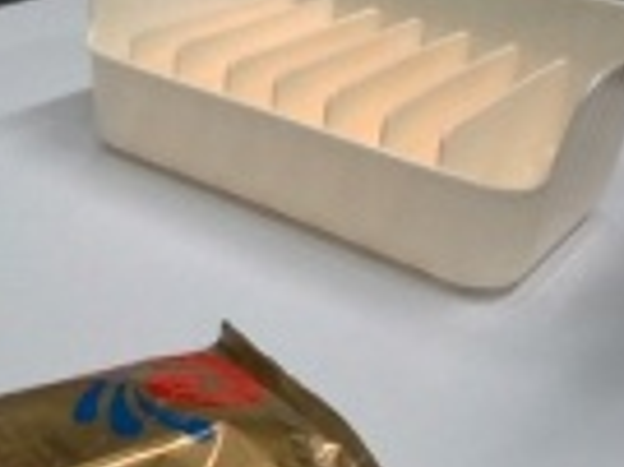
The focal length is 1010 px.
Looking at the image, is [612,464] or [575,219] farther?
[575,219]

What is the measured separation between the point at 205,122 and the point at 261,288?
0.082 metres

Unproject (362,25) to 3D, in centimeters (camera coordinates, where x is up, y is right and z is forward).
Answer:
(10.1, 2.4, 49.0)

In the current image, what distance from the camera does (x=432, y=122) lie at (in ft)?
1.334

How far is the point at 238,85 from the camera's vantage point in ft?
1.368

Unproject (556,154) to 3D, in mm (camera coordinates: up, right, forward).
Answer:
(28, 85, 359)

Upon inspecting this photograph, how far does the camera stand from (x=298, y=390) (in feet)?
0.967

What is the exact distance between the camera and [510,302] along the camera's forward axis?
15.42 inches

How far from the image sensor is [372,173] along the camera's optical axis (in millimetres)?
382

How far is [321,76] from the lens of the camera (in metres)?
0.421

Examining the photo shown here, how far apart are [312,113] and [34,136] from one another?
0.484ft

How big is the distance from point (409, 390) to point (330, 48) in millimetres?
192

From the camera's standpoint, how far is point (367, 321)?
0.369m

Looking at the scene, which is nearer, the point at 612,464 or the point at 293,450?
the point at 293,450

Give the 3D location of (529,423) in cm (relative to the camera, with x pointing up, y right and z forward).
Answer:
(-6.0, 6.9, 32.8)

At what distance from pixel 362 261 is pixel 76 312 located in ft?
0.390

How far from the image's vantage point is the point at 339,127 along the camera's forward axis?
396 millimetres

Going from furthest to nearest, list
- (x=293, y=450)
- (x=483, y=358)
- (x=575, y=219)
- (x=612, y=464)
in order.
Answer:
(x=575, y=219) → (x=483, y=358) → (x=612, y=464) → (x=293, y=450)

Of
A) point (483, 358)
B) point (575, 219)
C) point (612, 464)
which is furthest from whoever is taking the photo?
point (575, 219)

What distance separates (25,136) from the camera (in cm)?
47.4

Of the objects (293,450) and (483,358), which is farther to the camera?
(483,358)

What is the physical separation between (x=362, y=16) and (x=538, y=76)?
0.100m

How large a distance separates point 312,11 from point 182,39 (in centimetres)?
7.9
